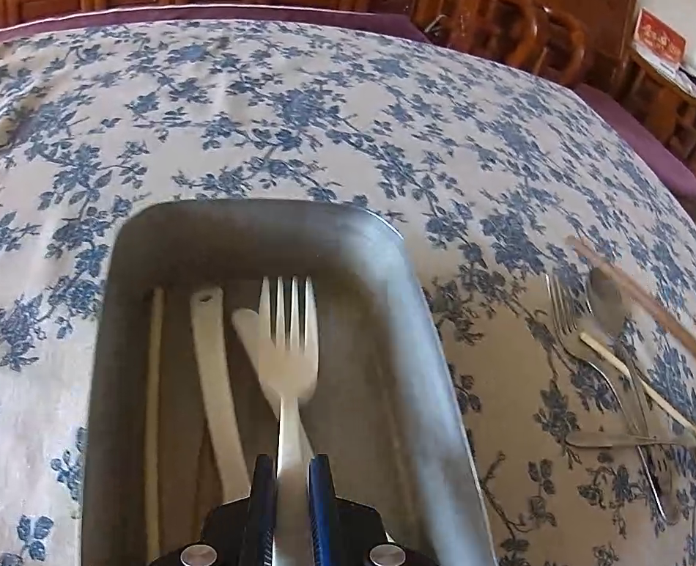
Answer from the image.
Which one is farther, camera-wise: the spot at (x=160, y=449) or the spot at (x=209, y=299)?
In this photo, of the spot at (x=160, y=449) and the spot at (x=209, y=299), the more distant one is the spot at (x=209, y=299).
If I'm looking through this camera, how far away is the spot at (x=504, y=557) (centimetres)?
The camera is separated from the spot at (x=504, y=557) by 17 centimeters.
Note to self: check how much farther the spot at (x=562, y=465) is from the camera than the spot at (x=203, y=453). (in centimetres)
From the camera, the spot at (x=562, y=465) is more distant than the spot at (x=203, y=453) by 4 centimeters.
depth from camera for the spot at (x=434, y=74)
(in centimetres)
The range from the camera to the spot at (x=434, y=74) is 53 centimeters.
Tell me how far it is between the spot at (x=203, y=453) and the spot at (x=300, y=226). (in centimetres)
Between the spot at (x=203, y=453) and the spot at (x=300, y=226), the distance is 11 centimeters.
